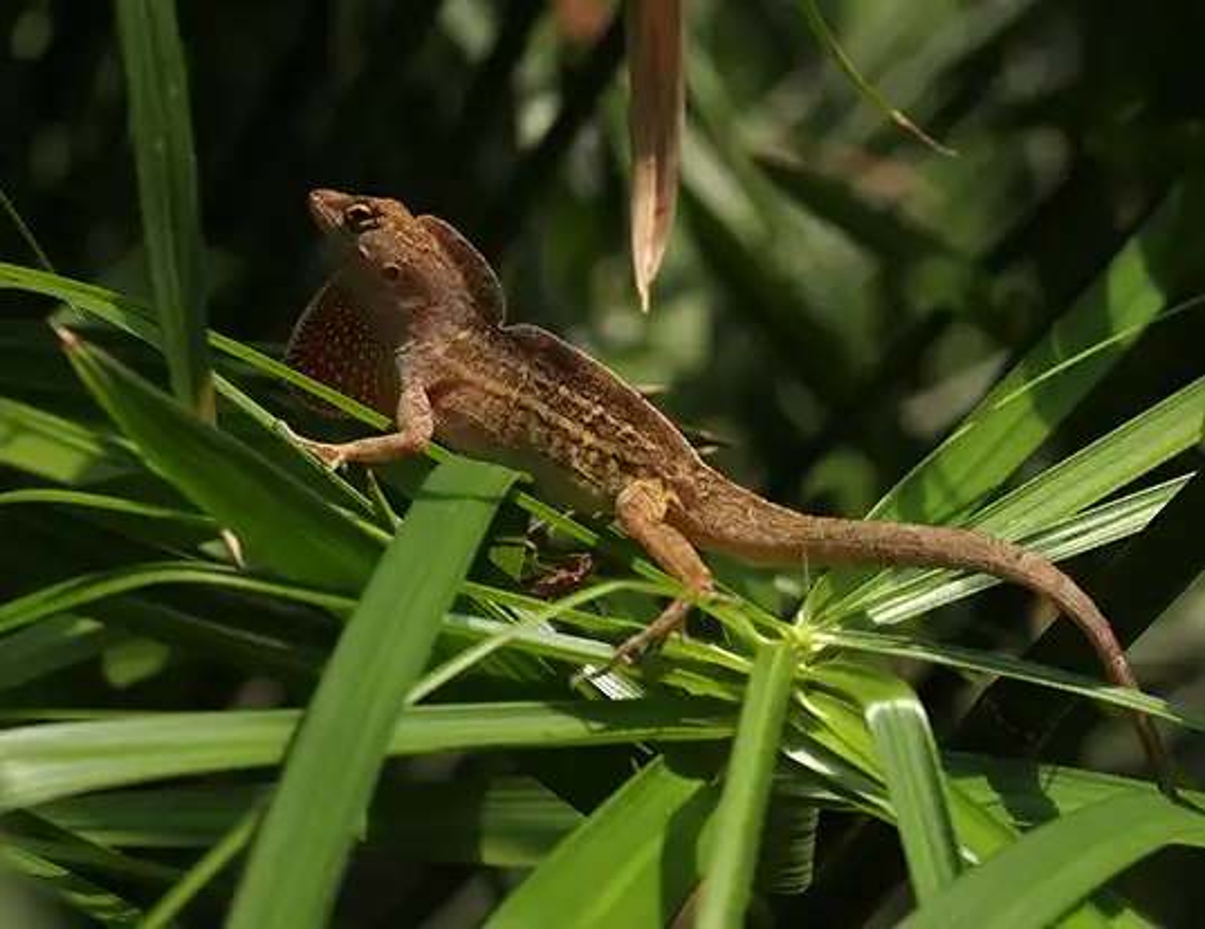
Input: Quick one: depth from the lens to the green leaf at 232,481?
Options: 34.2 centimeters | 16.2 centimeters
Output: 34.2 centimeters
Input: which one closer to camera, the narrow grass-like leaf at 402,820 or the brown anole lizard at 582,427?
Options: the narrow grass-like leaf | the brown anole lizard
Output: the narrow grass-like leaf
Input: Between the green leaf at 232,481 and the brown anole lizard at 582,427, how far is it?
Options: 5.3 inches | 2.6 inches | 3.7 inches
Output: 5.3 inches
